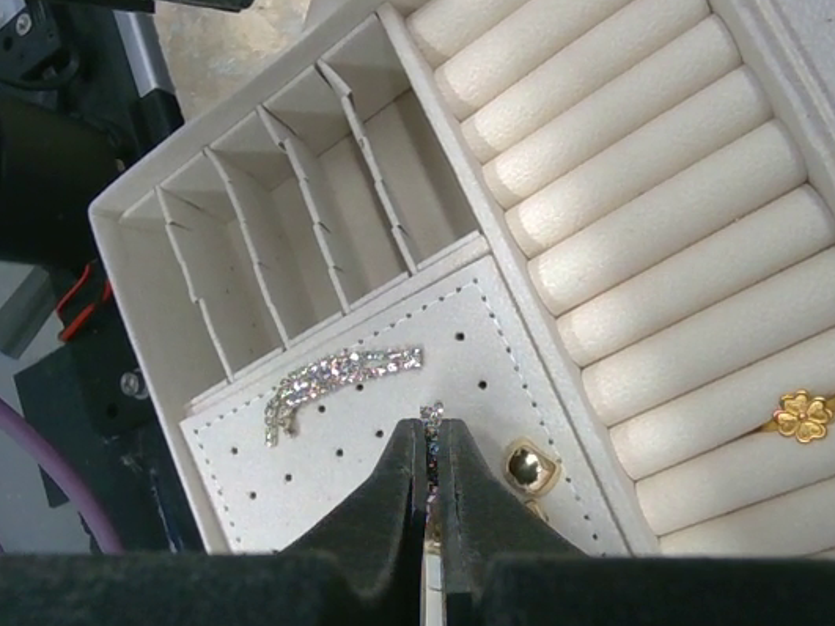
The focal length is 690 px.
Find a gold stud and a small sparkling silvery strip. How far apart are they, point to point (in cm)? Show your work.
Gold stud: pixel (532, 469), depth ≈ 15.1 cm
Small sparkling silvery strip: pixel (351, 367), depth ≈ 16.5 cm
Difference across the image ≈ 4.7 cm
Depth difference = 16.5 − 15.1 = 1.4 cm
Total distance = √(difference across the image² + depth difference²) = √(4.7² + 1.4²) = 4.9 cm
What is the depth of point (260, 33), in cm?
27.1
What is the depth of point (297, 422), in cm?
17.2
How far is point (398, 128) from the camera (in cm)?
19.0
